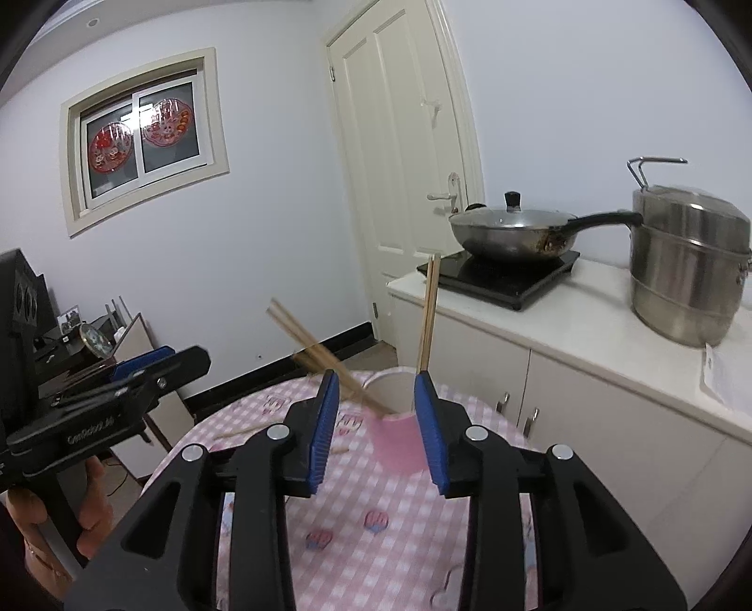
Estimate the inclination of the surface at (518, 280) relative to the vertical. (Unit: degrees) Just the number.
87
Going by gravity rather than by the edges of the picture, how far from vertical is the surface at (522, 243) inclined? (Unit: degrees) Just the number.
22
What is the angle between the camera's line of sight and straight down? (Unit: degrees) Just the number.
67
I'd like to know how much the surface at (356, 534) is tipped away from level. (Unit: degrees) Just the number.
0
